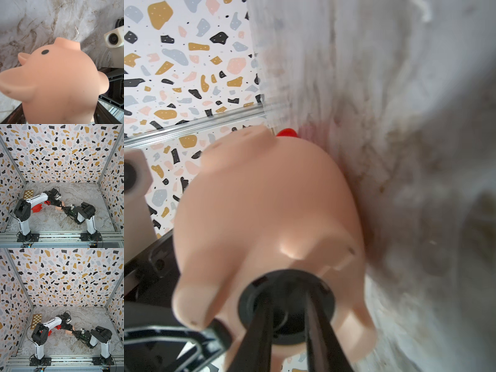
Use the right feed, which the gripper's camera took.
Hand cam up/down from the gripper's centerline for the peach pig at (269, 209): Up
